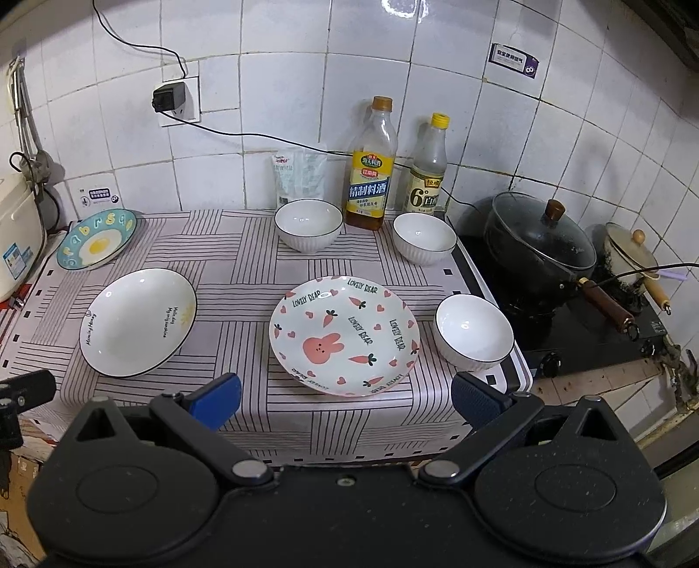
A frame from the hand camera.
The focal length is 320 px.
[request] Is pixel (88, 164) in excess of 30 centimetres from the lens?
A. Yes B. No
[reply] A. Yes
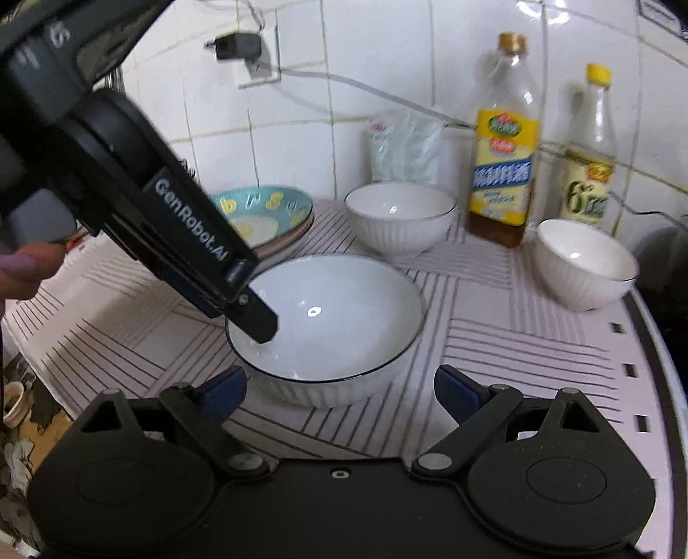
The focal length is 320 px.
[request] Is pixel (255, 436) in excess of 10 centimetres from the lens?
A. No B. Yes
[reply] B. Yes
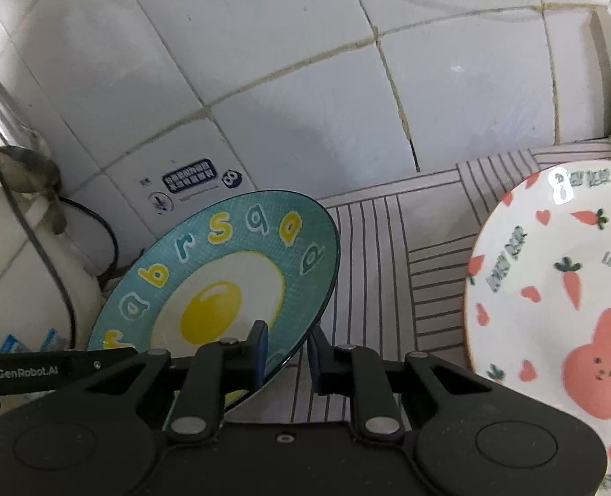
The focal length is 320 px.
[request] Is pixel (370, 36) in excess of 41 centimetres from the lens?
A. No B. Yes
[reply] A. No
